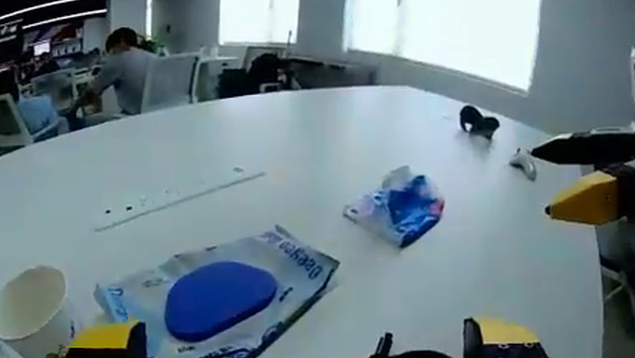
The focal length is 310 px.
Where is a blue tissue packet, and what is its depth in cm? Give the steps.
Position in the image: (395, 203)
Opposite edges: (380, 187), (417, 239)
Size in the image = sqrt((417 - 380)**2 + (239 - 187)**2) = 64 px
True size ~ 8.2 cm
Depth = focal length * true size / size in the image = 310 * 8.2 / 64 = 39.7 cm
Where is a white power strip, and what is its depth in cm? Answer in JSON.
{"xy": [181, 196], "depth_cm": 43.3}
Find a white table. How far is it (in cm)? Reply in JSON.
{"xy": [280, 137], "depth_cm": 68.7}
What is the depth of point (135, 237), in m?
0.338
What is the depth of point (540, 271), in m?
0.309
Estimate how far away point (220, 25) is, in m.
3.961
